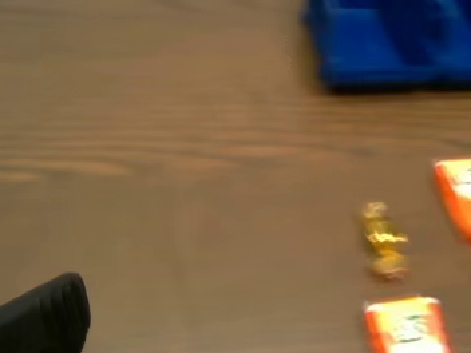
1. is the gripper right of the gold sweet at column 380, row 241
No
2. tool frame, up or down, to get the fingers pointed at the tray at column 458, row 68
Down
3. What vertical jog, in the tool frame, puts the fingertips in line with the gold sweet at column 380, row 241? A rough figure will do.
10cm down
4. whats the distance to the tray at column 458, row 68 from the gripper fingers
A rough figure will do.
32cm
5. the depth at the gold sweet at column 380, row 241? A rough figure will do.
28cm
